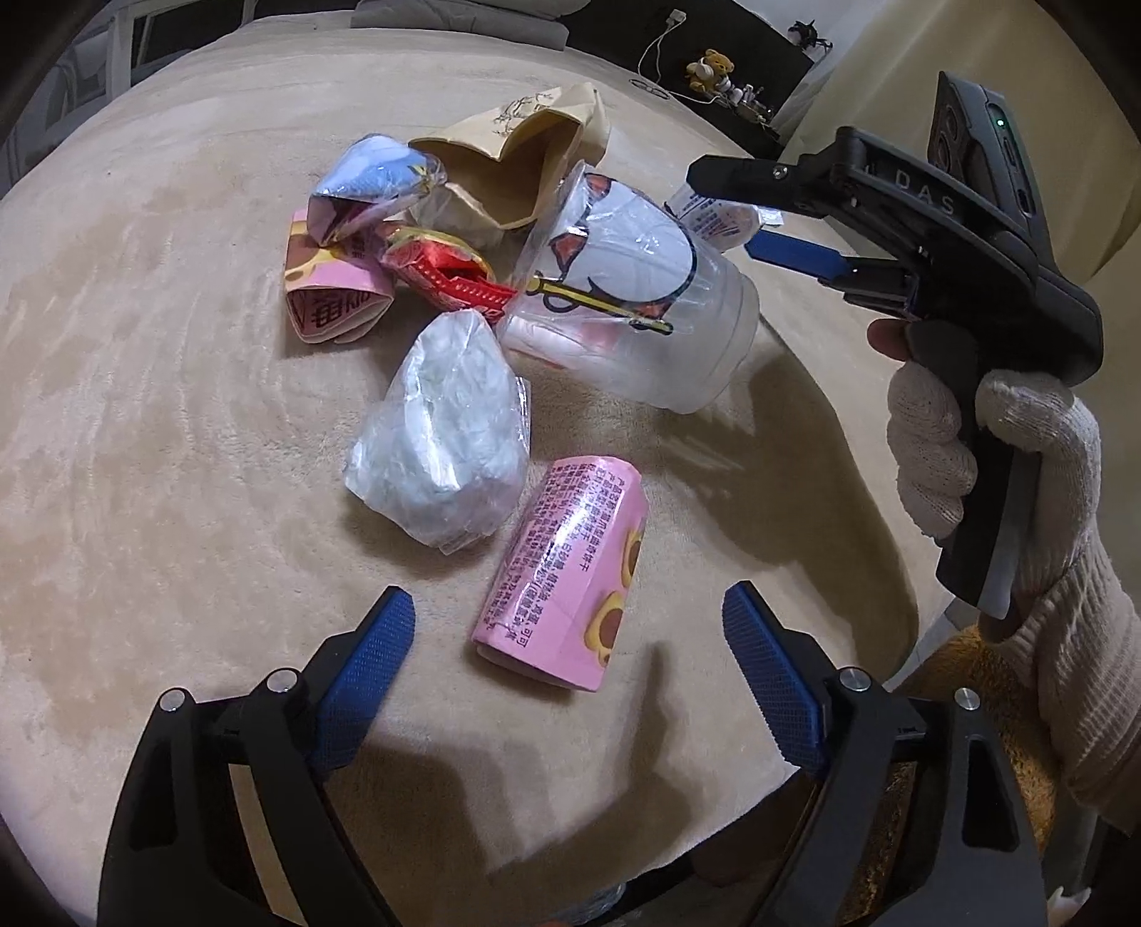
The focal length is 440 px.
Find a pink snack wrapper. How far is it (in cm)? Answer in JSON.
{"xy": [568, 564], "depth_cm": 11.1}
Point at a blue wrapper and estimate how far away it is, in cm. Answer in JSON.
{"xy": [371, 186], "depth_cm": 11.1}
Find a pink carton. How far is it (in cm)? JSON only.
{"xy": [332, 300], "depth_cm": 12.6}
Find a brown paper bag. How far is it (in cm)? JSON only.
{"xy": [514, 157], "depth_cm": 12.8}
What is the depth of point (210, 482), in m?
0.10
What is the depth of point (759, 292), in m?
0.30
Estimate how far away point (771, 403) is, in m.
0.23
